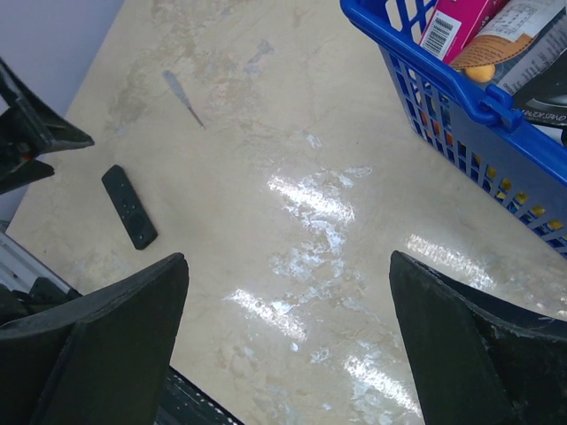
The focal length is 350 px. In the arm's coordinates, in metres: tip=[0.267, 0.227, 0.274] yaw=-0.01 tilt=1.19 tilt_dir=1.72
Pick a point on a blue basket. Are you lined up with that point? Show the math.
Blue basket: pixel (510, 176)
Spot straight below the gripper: (375, 295)
Offset right in the picture ≈ 0.123 m
Offset up in the picture ≈ 0.081 m
Picture right, in the arm's axes = (cos(yaw), sin(yaw)) = (cos(-0.01), sin(-0.01)) = (1.000, -0.010)
Picture up, in the arm's axes = (-sin(yaw), cos(yaw)) = (0.010, 1.000)
Move = offset right × picture right + offset up × picture up = 0.123 × (1.000, -0.010) + 0.081 × (0.010, 1.000) = (0.124, 0.080) m
Goal = tip + move = (0.267, 0.227) + (0.124, 0.080) = (0.391, 0.307) m
Length of the move = √(0.124² + 0.080²) = 0.148 m
Lined up (within 0.02 m)? 0.148 ≥ 0.02, so no
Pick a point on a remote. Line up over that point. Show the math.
Remote: pixel (140, 229)
Spot straight below the gripper: (375, 295)
Offset right in the picture ≈ -0.327 m
Offset up in the picture ≈ 0.098 m
Picture right, in the arm's axes = (cos(yaw), sin(yaw)) = (cos(-0.01), sin(-0.01)) = (1.000, -0.010)
Picture up, in the arm's axes = (-sin(yaw), cos(yaw)) = (0.010, 1.000)
Move = offset right × picture right + offset up × picture up = -0.327 × (1.000, -0.010) + 0.098 × (0.010, 1.000) = (-0.326, 0.101) m
Goal = tip + move = (0.267, 0.227) + (-0.326, 0.101) = (-0.059, 0.328) m
Length of the move = √((-0.326)² + 0.101²) = 0.341 m
Lined up before the move (within 0.02 m)? 0.341 ≥ 0.02, so no
